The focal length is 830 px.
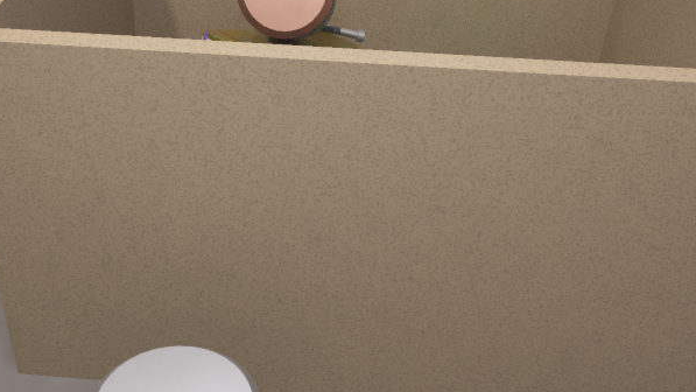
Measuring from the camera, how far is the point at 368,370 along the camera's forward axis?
18.75 inches

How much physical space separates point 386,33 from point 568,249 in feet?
0.98

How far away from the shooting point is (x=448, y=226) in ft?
1.36

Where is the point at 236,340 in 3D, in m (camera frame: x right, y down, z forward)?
(-0.063, 0.081, 0.465)

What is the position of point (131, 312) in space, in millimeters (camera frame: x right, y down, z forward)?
(-121, 65, 454)

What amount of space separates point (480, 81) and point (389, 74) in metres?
0.04

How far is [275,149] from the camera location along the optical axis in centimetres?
39.0

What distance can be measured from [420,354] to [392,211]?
0.10 m

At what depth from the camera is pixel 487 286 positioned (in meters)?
0.44

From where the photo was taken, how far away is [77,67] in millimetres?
365

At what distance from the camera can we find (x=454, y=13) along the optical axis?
654 millimetres

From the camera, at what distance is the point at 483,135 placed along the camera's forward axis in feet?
1.26

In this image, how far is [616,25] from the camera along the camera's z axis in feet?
2.10

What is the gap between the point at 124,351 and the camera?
1.551 feet

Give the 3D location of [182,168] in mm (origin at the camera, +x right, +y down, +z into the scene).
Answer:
(-80, -13, 397)

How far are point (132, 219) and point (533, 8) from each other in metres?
0.38
